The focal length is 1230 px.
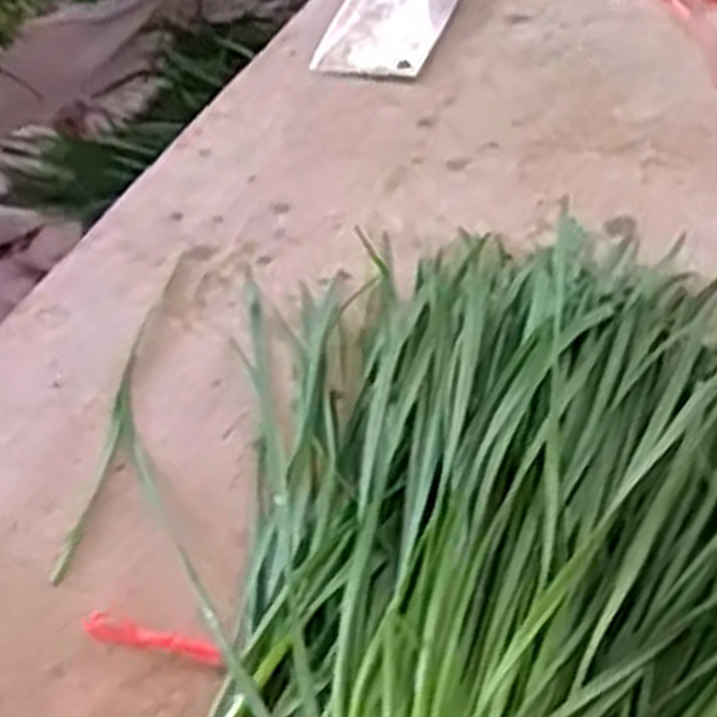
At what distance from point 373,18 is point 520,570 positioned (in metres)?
0.607

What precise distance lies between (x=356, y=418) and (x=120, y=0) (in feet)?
3.664

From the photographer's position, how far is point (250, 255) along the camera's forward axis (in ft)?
2.519

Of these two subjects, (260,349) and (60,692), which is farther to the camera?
(260,349)

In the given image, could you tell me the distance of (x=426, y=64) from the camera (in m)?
0.948

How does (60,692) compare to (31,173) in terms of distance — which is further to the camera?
(31,173)

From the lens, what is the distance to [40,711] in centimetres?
51.0

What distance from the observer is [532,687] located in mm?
455

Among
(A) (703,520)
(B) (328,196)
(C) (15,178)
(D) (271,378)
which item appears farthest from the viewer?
(C) (15,178)

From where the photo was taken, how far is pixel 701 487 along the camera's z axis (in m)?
0.572

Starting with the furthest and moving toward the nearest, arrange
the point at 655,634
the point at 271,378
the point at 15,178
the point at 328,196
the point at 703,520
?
the point at 15,178
the point at 328,196
the point at 271,378
the point at 703,520
the point at 655,634

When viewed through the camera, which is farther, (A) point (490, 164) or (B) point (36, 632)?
(A) point (490, 164)

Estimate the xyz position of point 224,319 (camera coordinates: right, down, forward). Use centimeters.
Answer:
(-7.8, -2.3, 71.8)

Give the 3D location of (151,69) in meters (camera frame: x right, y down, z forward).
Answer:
(-0.279, -0.385, 1.667)

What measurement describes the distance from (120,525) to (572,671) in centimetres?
23.7

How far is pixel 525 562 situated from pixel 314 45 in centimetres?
57.1

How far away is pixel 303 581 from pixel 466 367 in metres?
0.146

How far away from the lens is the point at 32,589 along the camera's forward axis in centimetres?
56.3

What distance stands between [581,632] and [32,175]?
995mm

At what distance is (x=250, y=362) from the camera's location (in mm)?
690

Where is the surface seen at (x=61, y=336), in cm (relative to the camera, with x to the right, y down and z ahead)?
(-17.2, -1.3, 70.3)

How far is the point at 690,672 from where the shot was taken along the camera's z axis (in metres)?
0.497

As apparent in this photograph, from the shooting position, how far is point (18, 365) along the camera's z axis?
68.3 centimetres
